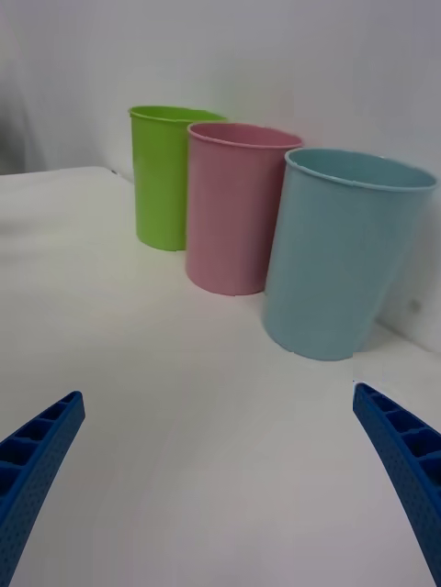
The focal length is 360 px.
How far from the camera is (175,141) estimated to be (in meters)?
0.554

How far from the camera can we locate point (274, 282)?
0.456m

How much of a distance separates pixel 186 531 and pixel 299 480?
10.7cm

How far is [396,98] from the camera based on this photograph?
0.430 m

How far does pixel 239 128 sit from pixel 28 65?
1.184 metres

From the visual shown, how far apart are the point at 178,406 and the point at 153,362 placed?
0.234ft

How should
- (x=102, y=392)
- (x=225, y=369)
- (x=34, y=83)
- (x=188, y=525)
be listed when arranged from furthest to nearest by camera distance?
(x=34, y=83), (x=225, y=369), (x=102, y=392), (x=188, y=525)

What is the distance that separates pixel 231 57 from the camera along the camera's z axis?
0.596m

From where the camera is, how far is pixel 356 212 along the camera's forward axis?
34.1 cm

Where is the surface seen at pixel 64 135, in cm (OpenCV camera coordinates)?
(-52.3, -55.6, 123.3)

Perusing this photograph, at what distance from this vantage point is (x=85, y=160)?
1.166 m

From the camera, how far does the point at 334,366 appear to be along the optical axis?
0.449 meters

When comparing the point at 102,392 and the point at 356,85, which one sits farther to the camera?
the point at 356,85

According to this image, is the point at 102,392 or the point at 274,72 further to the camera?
the point at 274,72

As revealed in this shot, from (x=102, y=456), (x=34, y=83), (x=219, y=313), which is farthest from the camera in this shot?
(x=34, y=83)

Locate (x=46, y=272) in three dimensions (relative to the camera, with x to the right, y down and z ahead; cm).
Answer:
(-26.6, -3.7, 56.2)

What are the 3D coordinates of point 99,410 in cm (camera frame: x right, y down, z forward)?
(-11.7, 11.5, 36.1)

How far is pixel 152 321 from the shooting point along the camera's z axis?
1.602 feet

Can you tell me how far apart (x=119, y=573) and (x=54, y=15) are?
131.4cm

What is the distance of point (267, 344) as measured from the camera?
473 mm

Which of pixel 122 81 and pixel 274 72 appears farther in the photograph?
pixel 122 81

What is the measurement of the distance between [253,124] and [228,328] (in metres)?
0.357

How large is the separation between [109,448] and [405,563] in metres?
0.256
